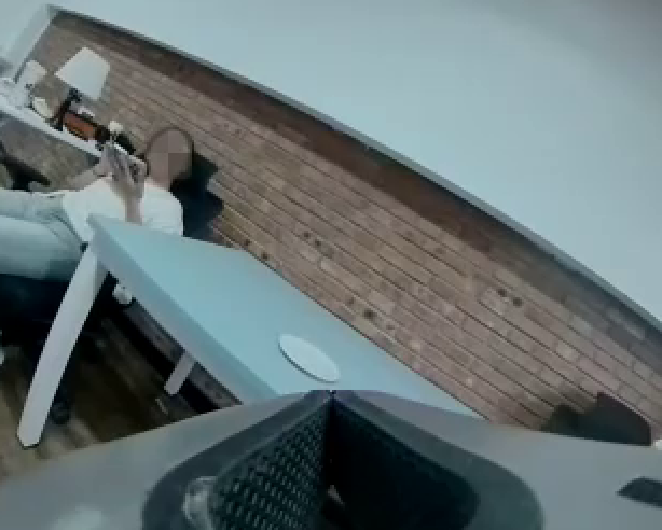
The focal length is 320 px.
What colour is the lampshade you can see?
White
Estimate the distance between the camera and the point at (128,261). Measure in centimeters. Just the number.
59.1
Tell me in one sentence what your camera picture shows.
It shows a tilted indoor view of a person sitting by a brick wall near a table, with my gripper in the foreground.
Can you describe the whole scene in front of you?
I see a tilted view of a room with a brick wall, a pale table with a flat, light-coloured oval object on it, and a person in a white top leaning back near the wall. Behind the person there is a lamp on a white surface with some other items. Dark textured gripper parts are visible at the bottom of the view.
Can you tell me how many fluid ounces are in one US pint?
16 fluid ounces
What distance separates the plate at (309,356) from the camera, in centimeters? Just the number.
70.8
